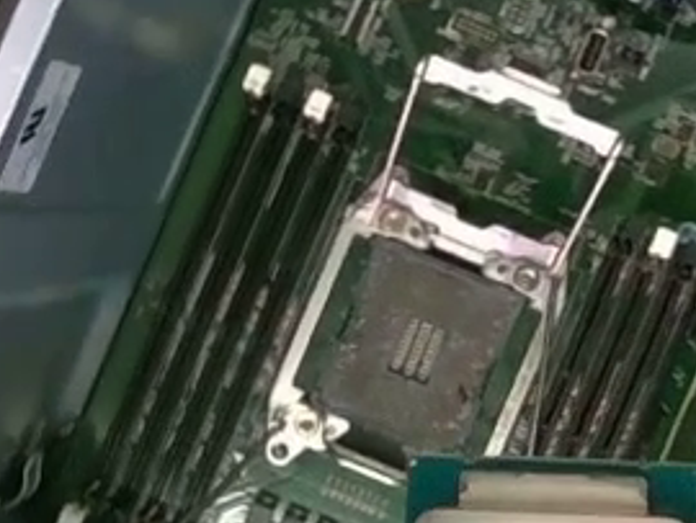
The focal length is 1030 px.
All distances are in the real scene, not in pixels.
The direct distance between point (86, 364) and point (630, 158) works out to 18.6 cm.
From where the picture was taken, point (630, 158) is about 32.2 cm away.
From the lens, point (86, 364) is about 34.0 cm away.
